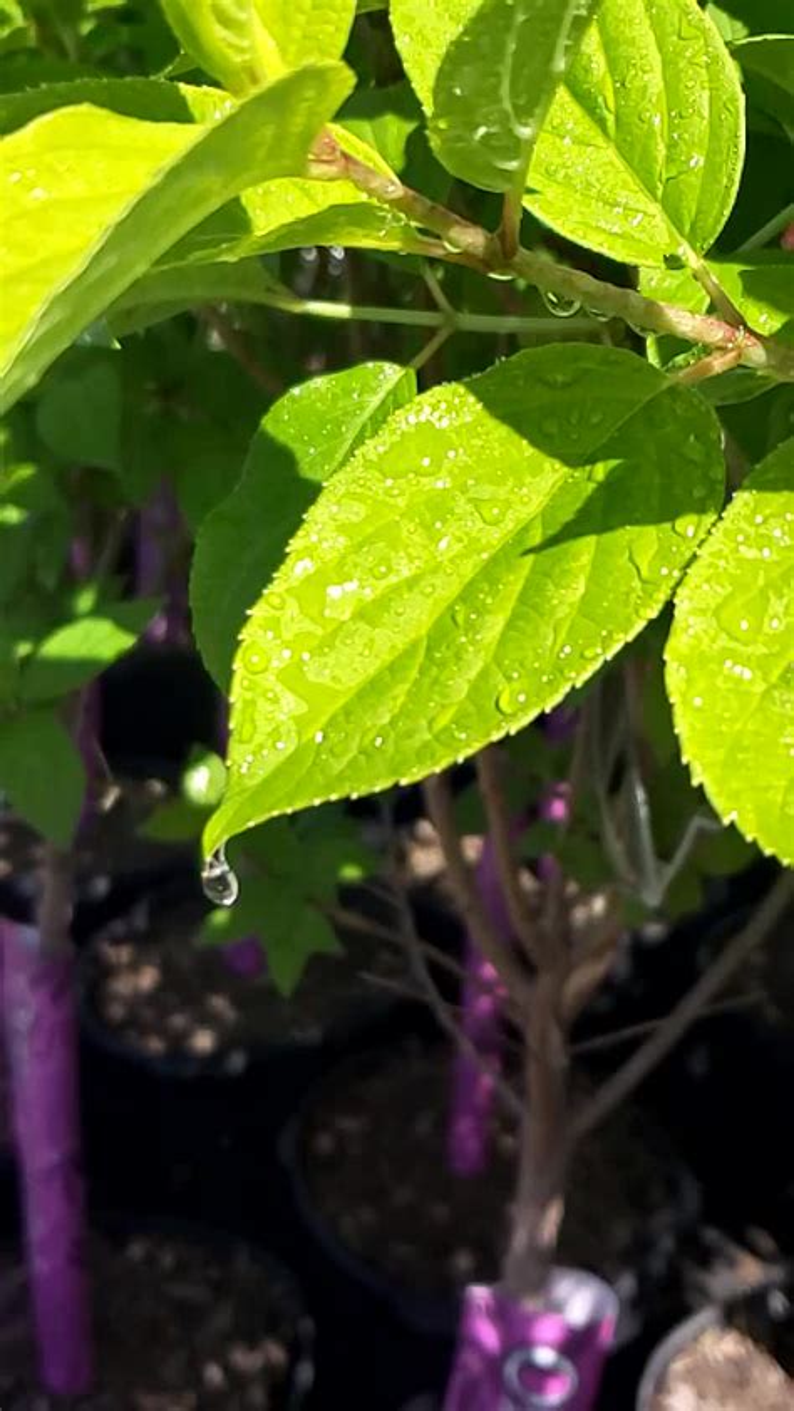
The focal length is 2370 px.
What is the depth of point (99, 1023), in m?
1.878
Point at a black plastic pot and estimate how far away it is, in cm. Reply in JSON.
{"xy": [446, 1307], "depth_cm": 162.6}
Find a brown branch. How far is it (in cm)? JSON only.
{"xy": [441, 1004], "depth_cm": 152.9}
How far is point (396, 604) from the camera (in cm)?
84.8
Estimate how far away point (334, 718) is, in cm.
83.6
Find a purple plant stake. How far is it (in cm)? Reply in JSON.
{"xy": [481, 1036], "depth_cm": 171.0}
